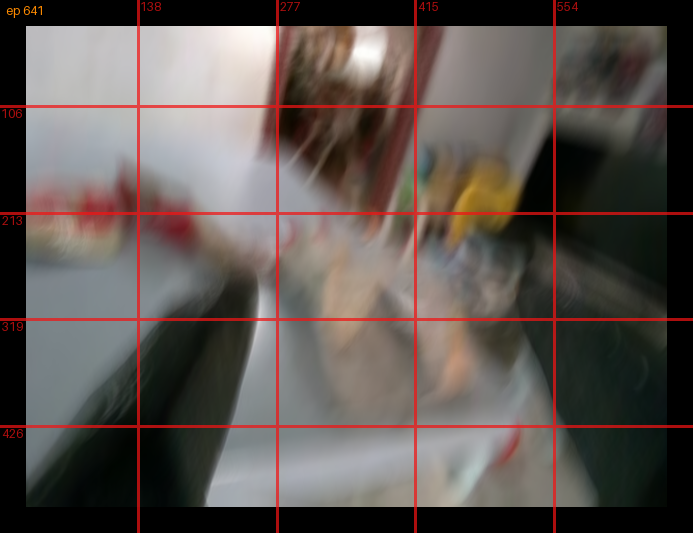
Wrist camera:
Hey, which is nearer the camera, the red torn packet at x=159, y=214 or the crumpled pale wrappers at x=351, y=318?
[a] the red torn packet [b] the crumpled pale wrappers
b

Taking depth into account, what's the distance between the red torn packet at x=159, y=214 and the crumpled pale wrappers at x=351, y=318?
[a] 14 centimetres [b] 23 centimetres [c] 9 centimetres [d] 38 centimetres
b

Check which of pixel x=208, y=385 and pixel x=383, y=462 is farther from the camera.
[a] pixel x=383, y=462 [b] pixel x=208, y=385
a

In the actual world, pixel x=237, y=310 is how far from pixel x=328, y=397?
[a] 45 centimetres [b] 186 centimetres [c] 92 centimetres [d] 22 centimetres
d

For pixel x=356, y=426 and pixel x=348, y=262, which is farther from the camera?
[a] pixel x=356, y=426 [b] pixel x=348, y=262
b

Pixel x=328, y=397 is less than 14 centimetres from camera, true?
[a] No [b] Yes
a

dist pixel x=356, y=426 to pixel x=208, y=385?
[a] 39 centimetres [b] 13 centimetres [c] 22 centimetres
c

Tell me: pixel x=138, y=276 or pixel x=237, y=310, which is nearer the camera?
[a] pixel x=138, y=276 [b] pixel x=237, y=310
b

